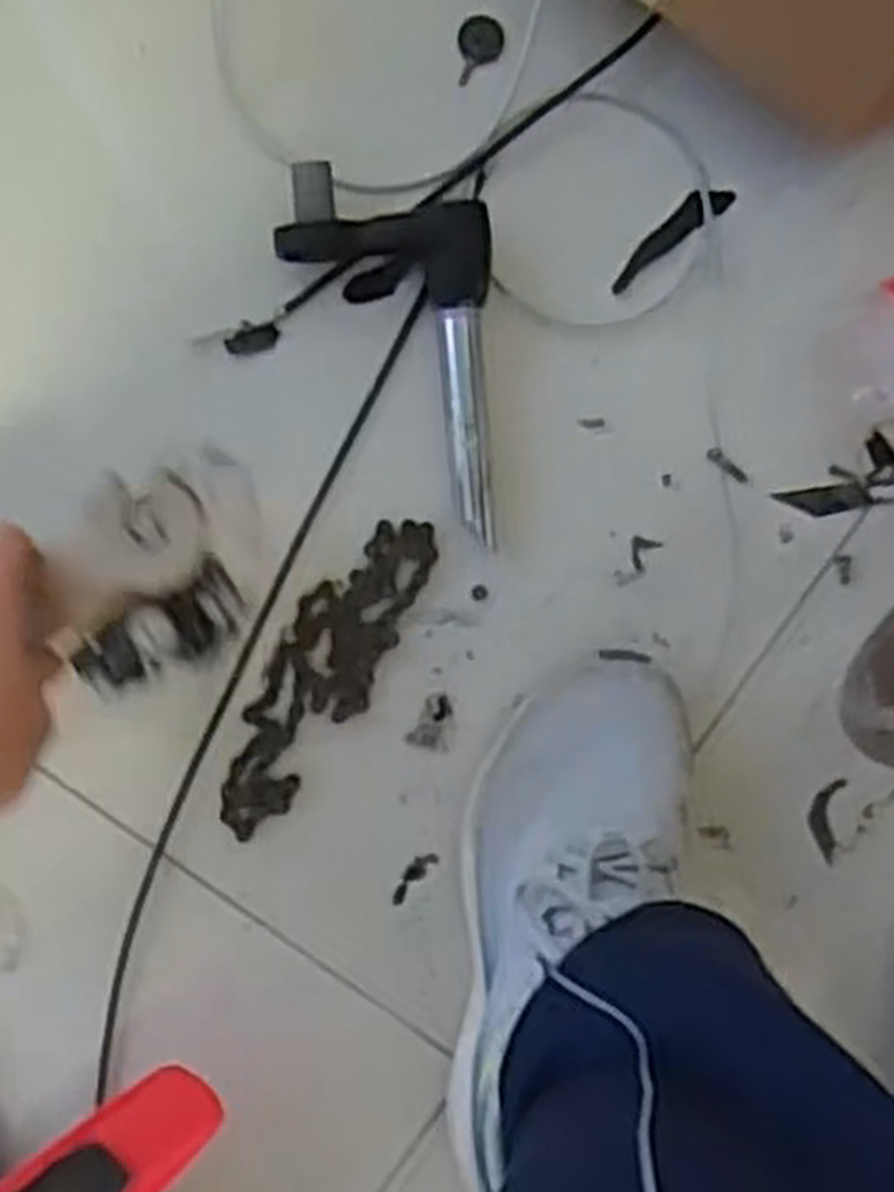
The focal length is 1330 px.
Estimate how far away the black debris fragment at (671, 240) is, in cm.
67.4
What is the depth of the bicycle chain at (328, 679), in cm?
66.4
